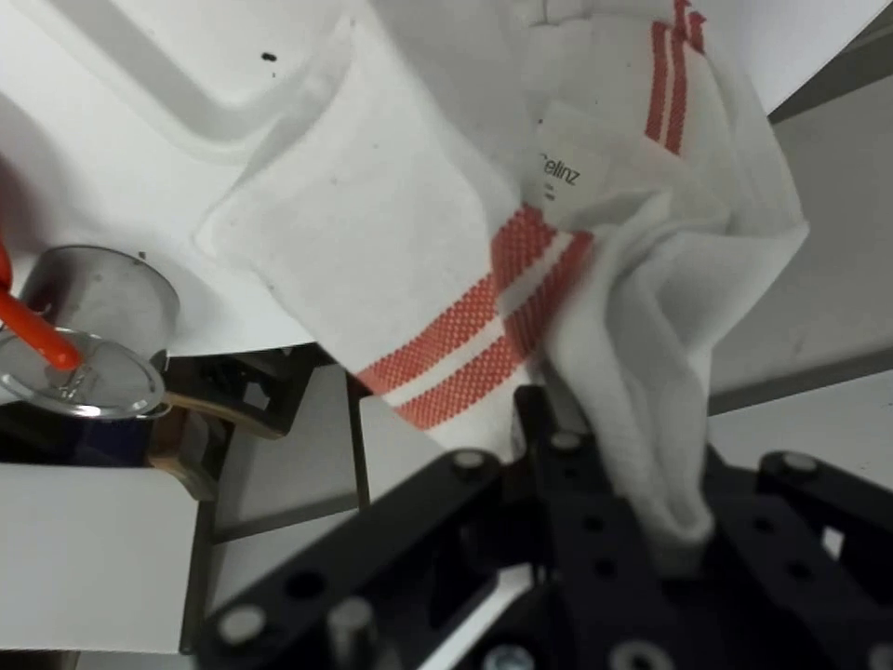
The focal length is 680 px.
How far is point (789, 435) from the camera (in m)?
0.859
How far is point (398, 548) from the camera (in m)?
0.096
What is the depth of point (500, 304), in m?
0.154
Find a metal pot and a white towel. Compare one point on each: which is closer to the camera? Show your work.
Metal pot: at (96, 291), depth ≈ 39.0 cm
White towel: at (510, 201), depth ≈ 14.7 cm
Compare the depths: 14.7 < 39.0
Closer to the camera: white towel
